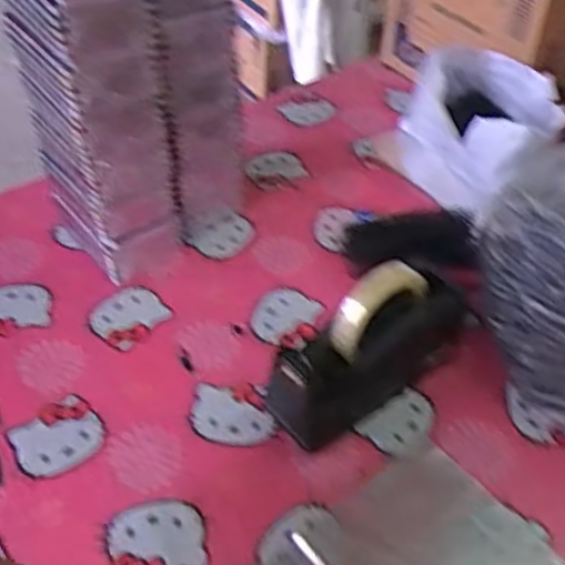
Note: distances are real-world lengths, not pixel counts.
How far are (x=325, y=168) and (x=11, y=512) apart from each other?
0.589 meters

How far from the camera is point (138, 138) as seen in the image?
0.780 m

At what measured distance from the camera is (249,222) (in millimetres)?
961

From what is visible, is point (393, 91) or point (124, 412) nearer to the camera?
point (124, 412)

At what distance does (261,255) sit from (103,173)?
0.232 metres

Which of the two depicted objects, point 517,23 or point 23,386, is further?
point 517,23

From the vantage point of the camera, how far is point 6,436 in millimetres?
739

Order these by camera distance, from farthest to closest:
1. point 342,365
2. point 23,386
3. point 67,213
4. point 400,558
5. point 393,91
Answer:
1. point 393,91
2. point 67,213
3. point 23,386
4. point 342,365
5. point 400,558

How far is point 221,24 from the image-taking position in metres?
0.753

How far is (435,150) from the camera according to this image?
40.59 inches

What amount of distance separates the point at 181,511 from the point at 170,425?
3.56 inches

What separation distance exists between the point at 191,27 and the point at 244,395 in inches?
14.42

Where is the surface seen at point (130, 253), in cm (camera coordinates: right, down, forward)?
(-17.0, -3.3, 86.4)

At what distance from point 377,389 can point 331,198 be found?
330mm

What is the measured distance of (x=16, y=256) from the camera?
908 mm

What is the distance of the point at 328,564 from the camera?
2.124 ft

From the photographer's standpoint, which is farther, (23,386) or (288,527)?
(23,386)

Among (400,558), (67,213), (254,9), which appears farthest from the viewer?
(254,9)

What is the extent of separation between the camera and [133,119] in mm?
758

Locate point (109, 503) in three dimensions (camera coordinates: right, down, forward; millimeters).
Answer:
(-149, 191, 680)

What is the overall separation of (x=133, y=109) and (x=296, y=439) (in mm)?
356

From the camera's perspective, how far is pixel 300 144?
1087 millimetres

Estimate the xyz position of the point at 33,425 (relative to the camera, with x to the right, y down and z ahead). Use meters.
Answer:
(-0.235, 0.135, 0.746)
